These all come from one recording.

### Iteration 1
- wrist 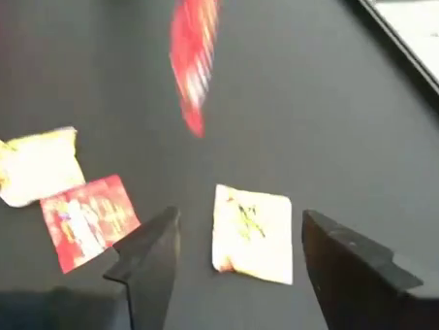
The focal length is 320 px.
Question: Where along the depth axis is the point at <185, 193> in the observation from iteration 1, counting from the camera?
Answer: 31.4 cm.

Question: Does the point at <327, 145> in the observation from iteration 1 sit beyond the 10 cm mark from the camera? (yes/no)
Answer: Yes.


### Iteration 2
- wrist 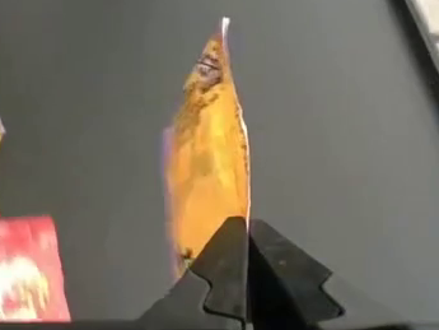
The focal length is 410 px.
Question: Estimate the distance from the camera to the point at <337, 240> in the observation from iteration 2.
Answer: 33.8 cm.

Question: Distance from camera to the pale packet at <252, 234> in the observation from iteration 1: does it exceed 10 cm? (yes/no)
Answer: Yes.

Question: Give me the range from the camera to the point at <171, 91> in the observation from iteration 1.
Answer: 37.9 cm.

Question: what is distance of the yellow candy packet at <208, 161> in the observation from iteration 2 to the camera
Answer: 12.9 cm.

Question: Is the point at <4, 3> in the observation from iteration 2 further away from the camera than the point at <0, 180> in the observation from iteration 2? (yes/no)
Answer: Yes.

